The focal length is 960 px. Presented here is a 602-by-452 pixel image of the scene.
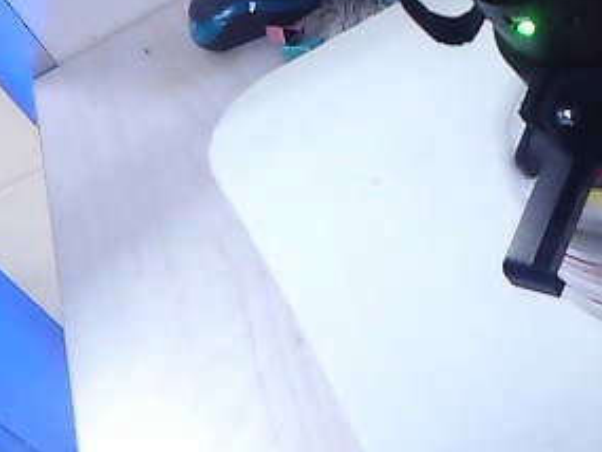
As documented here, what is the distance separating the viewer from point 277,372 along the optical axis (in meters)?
0.476

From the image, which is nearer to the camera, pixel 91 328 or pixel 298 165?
pixel 298 165

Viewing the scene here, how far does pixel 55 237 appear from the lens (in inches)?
24.41

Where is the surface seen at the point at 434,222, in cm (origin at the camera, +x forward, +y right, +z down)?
(41.8, 5.8, -0.1)

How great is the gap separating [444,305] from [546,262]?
11.9cm

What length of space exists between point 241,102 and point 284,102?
0.028m

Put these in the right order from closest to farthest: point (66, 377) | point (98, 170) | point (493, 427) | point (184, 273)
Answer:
point (493, 427)
point (184, 273)
point (98, 170)
point (66, 377)

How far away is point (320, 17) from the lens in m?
0.643

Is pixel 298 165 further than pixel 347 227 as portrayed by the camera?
Yes

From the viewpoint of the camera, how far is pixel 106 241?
59.5cm

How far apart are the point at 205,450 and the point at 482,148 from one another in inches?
7.72

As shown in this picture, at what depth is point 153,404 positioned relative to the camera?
0.500 m

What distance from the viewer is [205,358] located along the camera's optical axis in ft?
1.654

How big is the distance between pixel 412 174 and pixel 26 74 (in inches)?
16.34

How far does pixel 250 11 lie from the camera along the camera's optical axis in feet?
2.122

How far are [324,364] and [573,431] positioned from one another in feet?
0.357

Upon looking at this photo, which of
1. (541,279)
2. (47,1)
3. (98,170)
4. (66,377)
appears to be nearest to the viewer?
(541,279)

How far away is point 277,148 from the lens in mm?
493

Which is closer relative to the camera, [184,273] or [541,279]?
[541,279]

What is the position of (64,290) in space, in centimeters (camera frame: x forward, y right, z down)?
(58.4, -14.2, 3.9)

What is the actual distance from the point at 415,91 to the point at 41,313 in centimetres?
59.3

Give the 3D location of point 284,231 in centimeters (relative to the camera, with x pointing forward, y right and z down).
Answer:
(45.5, -0.8, 0.3)

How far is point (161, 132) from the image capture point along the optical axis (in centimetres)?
64.3
